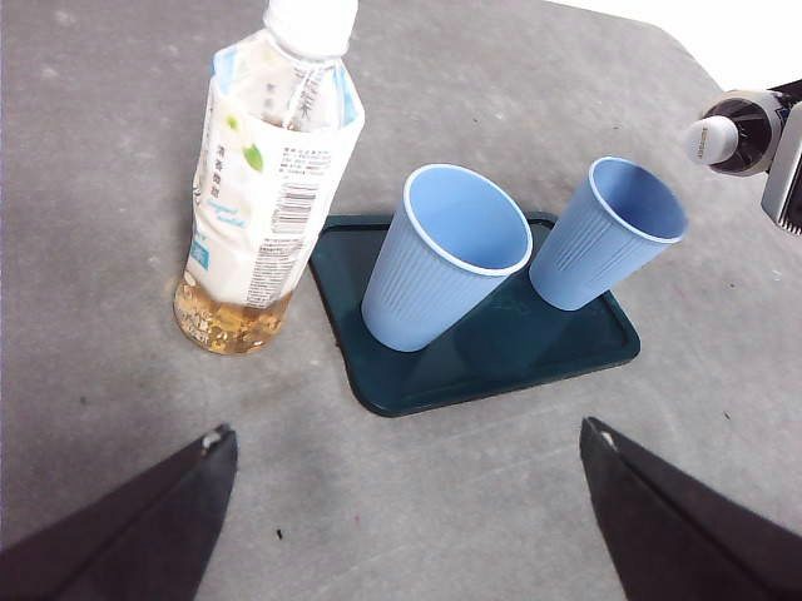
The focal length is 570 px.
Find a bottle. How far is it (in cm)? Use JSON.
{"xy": [285, 115], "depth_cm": 22.7}
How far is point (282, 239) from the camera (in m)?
0.273
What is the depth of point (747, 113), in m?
0.412
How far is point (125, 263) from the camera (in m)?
0.361
